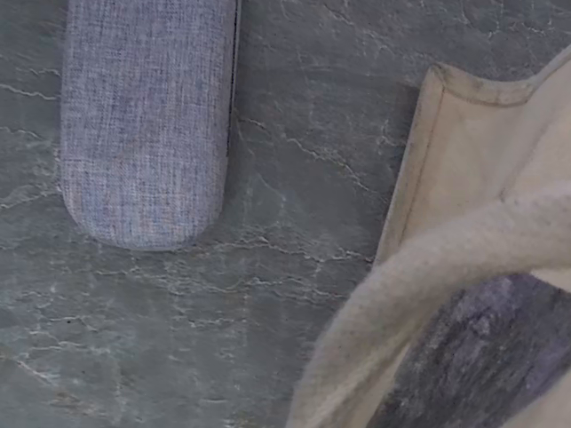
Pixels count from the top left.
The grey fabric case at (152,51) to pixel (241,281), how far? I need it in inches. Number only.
4.0

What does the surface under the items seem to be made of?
Grey stone or slate

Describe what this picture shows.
A rounded, fabric-covered blue-grey case and part of a cream cloth item with a thick strap, possibly a bag, lie on a dark grey, stone-like surface.

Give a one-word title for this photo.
Textures

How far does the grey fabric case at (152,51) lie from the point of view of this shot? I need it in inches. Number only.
11.7

